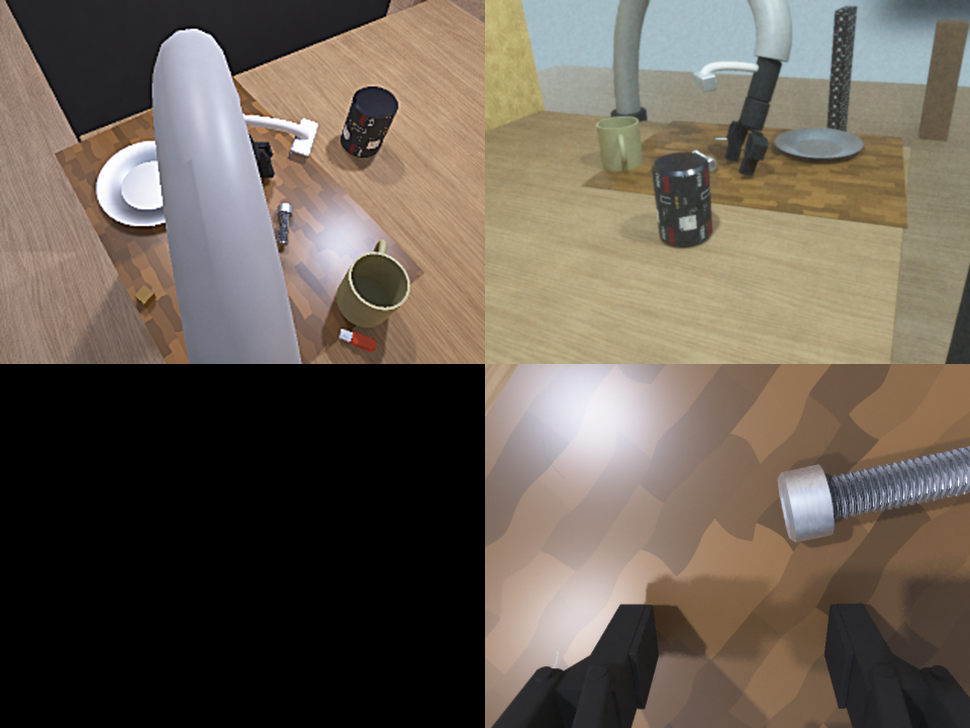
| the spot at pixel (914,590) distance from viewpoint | 15.3 cm. |
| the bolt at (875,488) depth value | 13.0 cm. |
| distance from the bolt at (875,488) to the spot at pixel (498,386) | 14.3 cm. |
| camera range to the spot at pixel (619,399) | 15.1 cm. |
